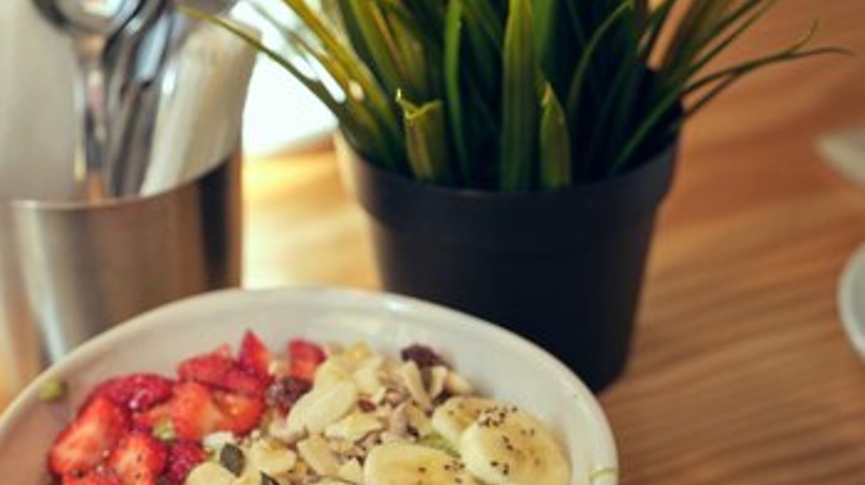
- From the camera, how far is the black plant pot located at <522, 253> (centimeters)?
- 76.5 centimeters
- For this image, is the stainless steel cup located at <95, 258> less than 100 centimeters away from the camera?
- yes
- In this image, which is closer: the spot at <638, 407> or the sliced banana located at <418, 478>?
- the sliced banana located at <418, 478>
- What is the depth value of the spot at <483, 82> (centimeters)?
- 76.3 centimeters
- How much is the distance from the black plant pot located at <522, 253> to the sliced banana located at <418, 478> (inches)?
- 3.9 inches
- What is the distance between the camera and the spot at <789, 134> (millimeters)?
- 942 millimeters
